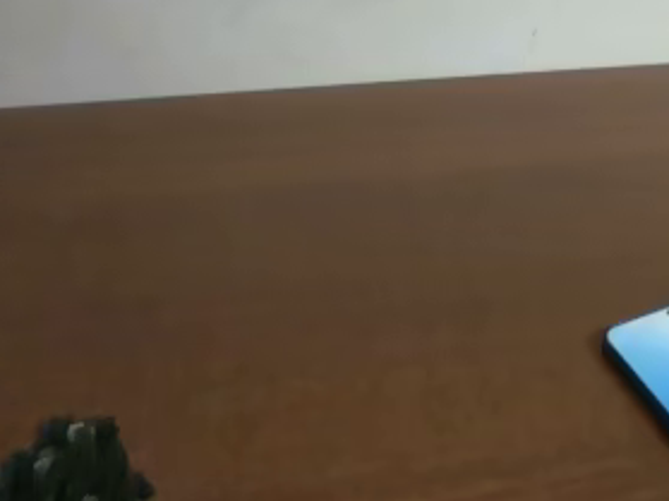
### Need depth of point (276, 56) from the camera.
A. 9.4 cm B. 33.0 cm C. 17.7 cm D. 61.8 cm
D. 61.8 cm

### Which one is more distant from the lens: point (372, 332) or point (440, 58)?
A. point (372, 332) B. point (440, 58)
B. point (440, 58)

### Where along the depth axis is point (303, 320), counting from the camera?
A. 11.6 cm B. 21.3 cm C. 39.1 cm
C. 39.1 cm

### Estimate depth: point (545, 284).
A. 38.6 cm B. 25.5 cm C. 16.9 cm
A. 38.6 cm

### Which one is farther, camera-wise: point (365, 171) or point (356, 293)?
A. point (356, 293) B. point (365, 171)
B. point (365, 171)

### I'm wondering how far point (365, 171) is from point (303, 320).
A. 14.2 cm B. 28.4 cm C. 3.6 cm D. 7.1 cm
A. 14.2 cm

